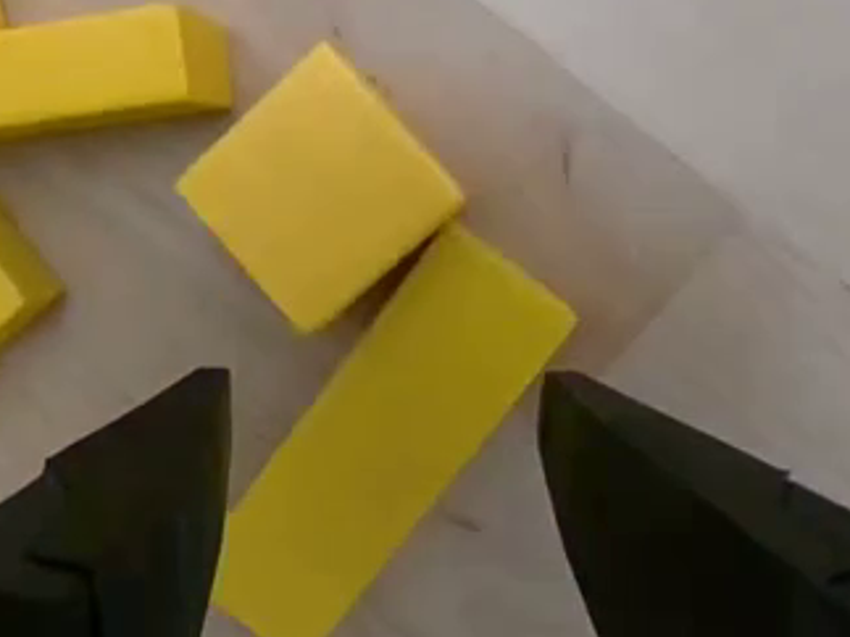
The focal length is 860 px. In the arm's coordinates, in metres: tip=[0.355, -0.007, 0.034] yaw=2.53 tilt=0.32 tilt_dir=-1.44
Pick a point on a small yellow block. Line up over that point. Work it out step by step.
Small yellow block: at (130, 64)
Spot straight below the gripper: (420, 349)
Error right in the picture ≈ -0.043 m
Error up in the picture ≈ 0.043 m
Picture right, in the arm's axes = (cos(yaw), sin(yaw)) = (cos(2.53), sin(2.53)) = (-0.819, 0.574)
Picture up, in the arm's axes = (-sin(yaw), cos(yaw)) = (-0.574, -0.819)
Move = error right * picture right + error up * picture up = -0.043 * (-0.819, 0.574) + 0.043 * (-0.574, -0.819) = (0.011, -0.060) m
Target = tip + move = (0.355, -0.007) + (0.011, -0.060) = (0.366, -0.067) m
Length of the move = sqrt(0.011^2 + (-0.060)^2) = 0.061 m
Lined up before the move (within 0.02 m)? 0.061 >= 0.02, so no
